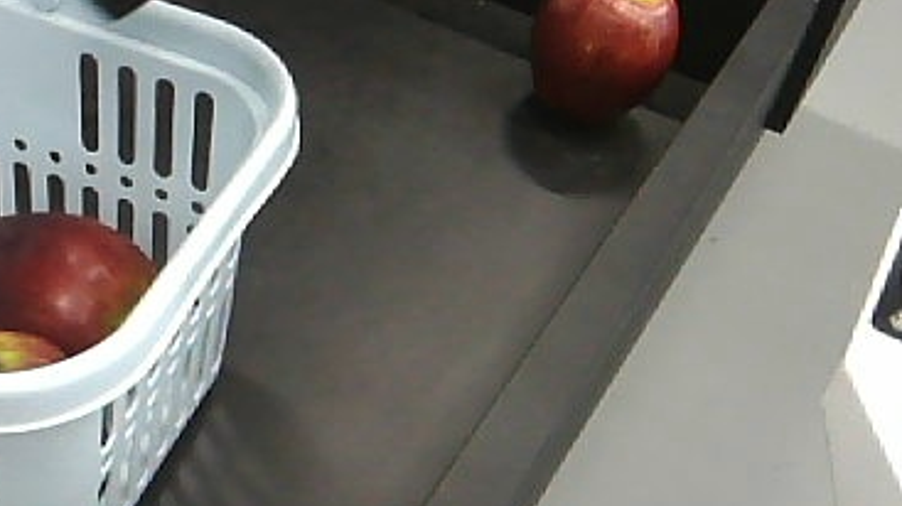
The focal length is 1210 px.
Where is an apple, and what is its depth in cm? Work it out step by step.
Location: (608, 23)
Edge pixels: (541, 7), (663, 76)
Size in the image = √((663 - 541)² + (76 - 7)²) = 140 px
Physical size ≈ 7.4 cm
Distance from the camera = focal length · physical size / size in the image = 1210 · 7.4 / 140 = 64.0 cm
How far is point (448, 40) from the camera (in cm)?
73.2
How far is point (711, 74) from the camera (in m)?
0.710
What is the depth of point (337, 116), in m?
0.668
